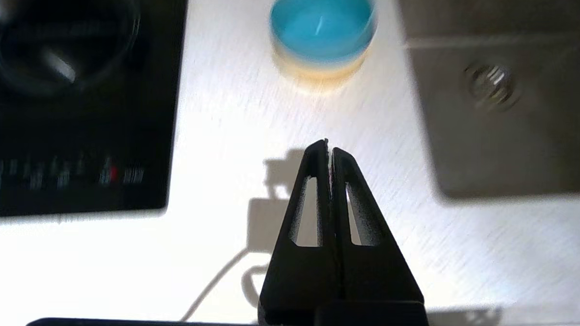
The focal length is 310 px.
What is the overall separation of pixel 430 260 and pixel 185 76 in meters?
0.350

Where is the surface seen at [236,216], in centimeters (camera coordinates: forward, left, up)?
(32.9, 5.5, -5.6)

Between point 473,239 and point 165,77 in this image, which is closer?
point 473,239

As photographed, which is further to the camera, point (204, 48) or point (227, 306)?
point (204, 48)

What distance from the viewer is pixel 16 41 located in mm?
421

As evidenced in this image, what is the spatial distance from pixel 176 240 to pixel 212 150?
0.104 metres

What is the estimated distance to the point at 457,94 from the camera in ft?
1.211

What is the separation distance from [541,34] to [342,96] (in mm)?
276

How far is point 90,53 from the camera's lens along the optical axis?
0.409 m

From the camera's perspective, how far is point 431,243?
308 mm

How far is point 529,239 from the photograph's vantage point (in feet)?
0.999

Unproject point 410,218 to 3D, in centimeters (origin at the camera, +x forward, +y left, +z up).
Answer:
(31.8, -12.4, -5.6)

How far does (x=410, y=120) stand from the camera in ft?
1.178

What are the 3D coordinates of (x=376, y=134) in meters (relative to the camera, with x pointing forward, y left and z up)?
(0.354, -0.098, 0.032)

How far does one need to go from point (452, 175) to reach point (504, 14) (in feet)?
0.826

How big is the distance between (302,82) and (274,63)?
47 millimetres

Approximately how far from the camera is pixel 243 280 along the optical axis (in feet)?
1.008

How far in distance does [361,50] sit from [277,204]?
0.619ft

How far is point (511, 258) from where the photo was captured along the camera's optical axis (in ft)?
0.982

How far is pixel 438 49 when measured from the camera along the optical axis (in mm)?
395
